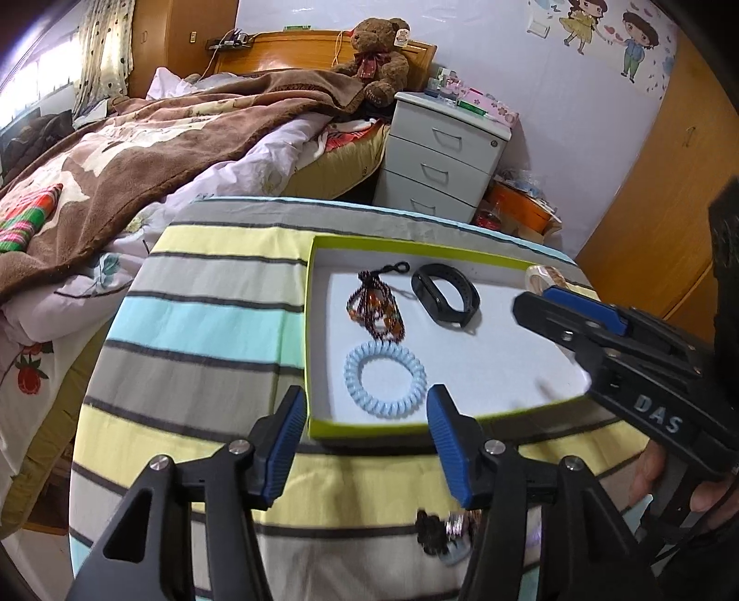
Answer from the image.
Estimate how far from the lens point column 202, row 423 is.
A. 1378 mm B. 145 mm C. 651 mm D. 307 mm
B. 145 mm
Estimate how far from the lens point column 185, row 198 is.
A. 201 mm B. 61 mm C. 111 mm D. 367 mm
D. 367 mm
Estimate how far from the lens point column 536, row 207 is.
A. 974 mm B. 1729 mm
A. 974 mm
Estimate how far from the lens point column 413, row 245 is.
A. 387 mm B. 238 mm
B. 238 mm
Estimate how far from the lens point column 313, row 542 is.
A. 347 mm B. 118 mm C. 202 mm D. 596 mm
B. 118 mm
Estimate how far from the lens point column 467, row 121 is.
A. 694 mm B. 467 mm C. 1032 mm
A. 694 mm
